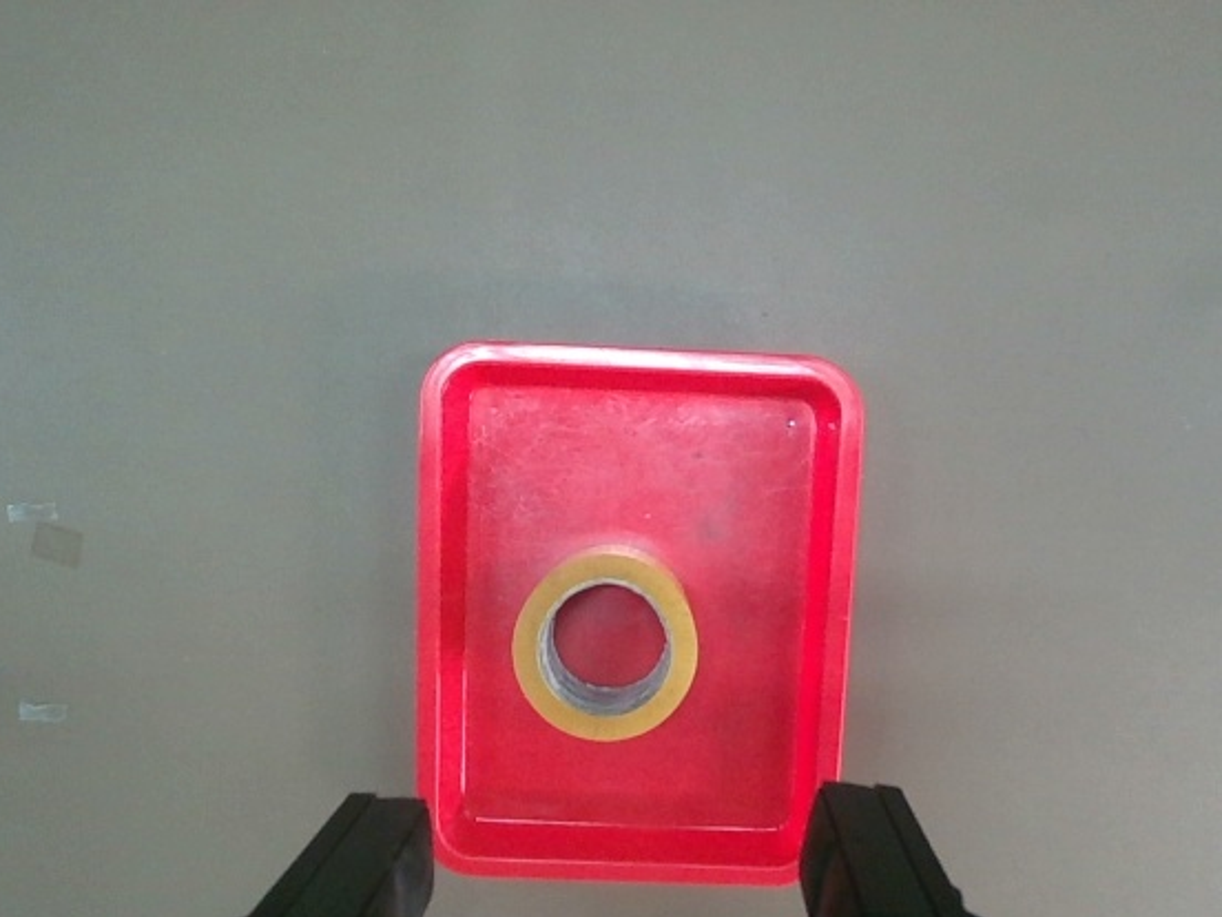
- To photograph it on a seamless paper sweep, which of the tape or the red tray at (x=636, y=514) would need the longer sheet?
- the red tray
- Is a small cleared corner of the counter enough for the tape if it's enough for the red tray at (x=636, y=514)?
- yes
